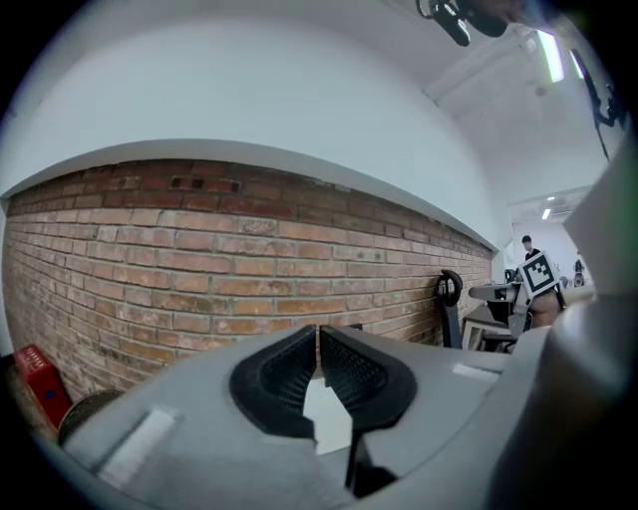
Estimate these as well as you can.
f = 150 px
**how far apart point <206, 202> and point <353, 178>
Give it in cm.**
45.4 centimeters

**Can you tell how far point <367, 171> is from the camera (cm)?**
40.8 centimeters

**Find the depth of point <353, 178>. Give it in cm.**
44.1 centimeters

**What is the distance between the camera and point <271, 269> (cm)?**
43.1 centimeters

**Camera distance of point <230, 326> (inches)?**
14.6 inches

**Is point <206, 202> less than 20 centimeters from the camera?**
no

